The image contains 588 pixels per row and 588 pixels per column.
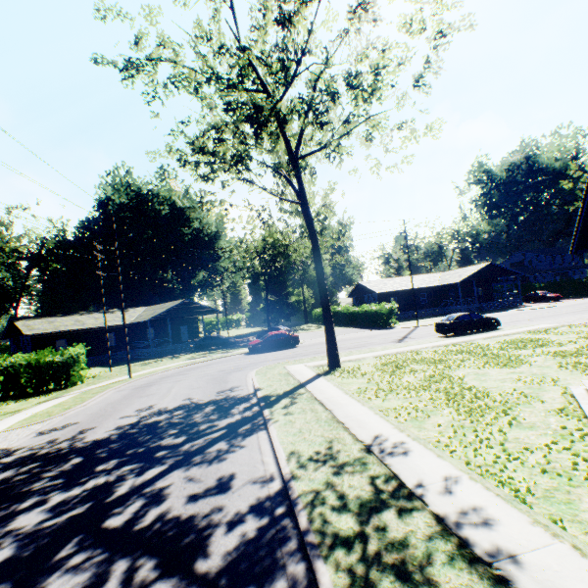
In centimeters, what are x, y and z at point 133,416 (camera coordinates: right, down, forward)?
(-675, 516, 1306)

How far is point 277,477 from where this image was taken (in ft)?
22.4

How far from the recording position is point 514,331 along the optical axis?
72.2 feet

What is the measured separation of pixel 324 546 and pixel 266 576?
912 mm

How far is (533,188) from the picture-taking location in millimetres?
71474

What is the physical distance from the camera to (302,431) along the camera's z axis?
8.93 meters

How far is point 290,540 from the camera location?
4.90m

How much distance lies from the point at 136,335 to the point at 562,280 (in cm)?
6370

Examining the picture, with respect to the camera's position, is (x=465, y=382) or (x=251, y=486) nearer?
(x=251, y=486)

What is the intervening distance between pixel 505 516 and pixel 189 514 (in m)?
5.40

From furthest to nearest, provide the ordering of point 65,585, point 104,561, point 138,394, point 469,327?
point 469,327, point 138,394, point 104,561, point 65,585

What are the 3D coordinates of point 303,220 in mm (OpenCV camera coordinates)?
(574, -4618, 19868)

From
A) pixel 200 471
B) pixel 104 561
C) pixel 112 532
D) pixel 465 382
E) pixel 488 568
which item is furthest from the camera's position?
pixel 465 382

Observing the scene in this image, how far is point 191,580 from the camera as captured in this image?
435 cm

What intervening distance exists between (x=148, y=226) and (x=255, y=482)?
5416cm

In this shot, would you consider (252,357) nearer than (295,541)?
No

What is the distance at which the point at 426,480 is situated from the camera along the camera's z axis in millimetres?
5860

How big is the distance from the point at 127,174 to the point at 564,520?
59616 millimetres

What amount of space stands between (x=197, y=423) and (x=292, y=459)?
510 cm

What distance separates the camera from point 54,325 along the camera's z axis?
3436 cm

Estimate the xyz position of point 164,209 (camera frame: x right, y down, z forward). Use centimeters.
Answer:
(-2291, -1482, 5553)

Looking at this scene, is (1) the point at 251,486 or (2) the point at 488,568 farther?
(1) the point at 251,486

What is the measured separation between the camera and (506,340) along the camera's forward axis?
19641mm
